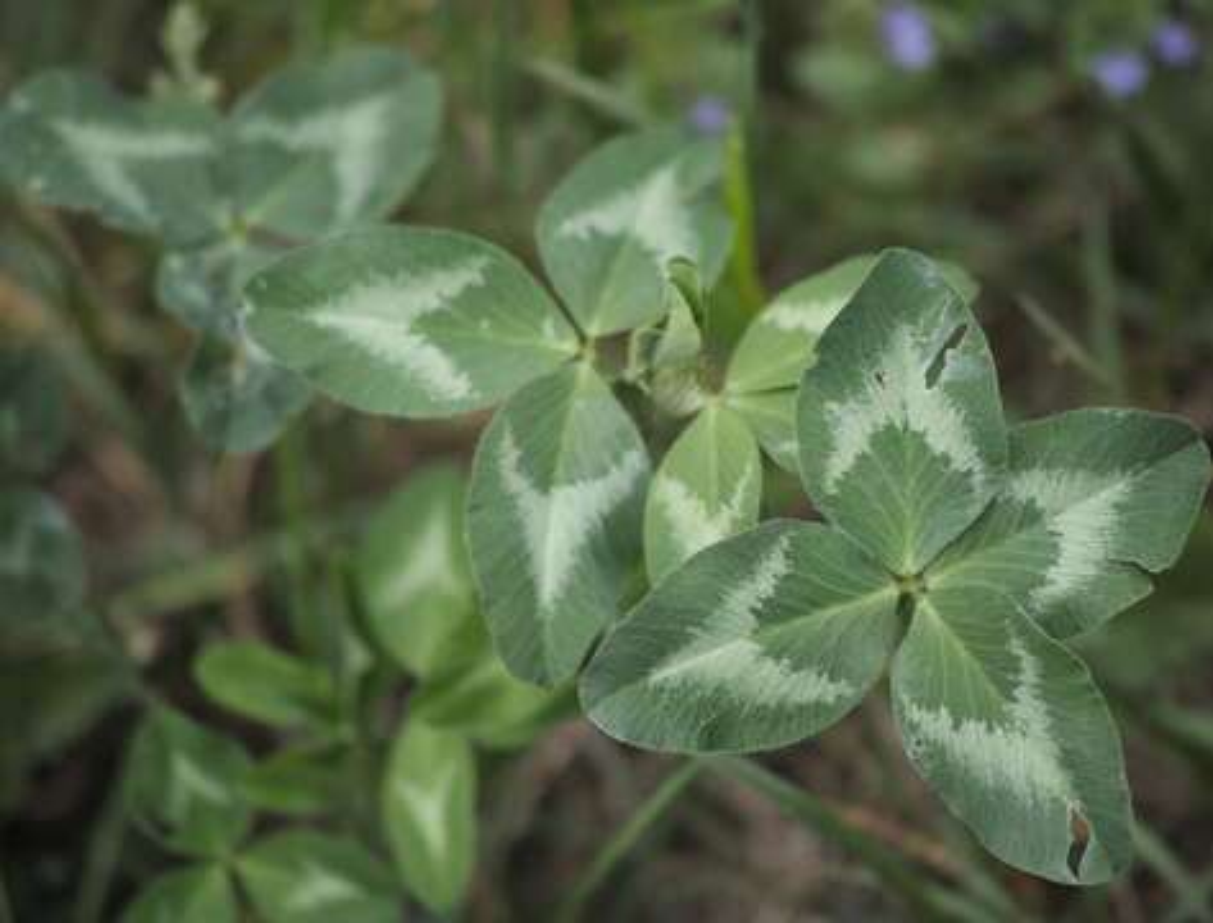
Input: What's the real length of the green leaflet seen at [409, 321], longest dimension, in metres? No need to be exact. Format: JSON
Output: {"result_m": 0.03}
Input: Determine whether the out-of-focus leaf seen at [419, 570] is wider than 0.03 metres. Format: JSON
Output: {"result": false}
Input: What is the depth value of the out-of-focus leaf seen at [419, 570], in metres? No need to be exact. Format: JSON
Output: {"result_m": 0.26}
